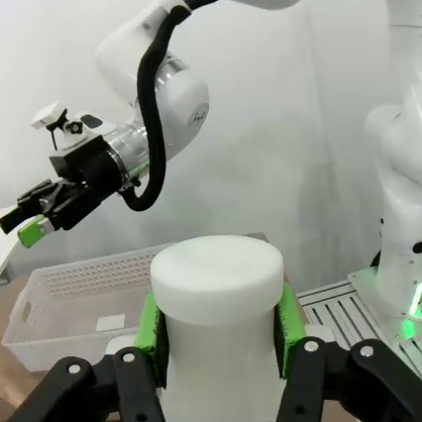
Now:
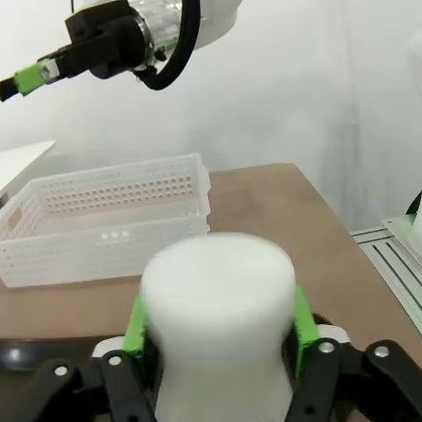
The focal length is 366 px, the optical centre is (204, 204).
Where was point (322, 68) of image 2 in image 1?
[295, 113]
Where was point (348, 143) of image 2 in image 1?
[324, 181]
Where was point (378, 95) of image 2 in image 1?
[350, 133]
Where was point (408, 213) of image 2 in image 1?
[372, 265]
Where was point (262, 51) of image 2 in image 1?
[237, 102]
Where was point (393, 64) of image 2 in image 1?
[364, 102]
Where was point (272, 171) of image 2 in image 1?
hidden
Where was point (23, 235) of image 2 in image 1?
[34, 322]
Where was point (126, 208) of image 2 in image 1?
[119, 290]
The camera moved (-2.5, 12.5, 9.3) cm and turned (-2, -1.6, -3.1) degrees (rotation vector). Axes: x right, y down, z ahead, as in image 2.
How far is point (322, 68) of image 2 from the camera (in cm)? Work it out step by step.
Match in image 1: (295, 113)
Lens distortion: too large to triangulate
Depth ~ 125.1 cm
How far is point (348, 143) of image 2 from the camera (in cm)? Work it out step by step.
Match in image 1: (324, 181)
Lens distortion: too large to triangulate
Depth ~ 137.7 cm
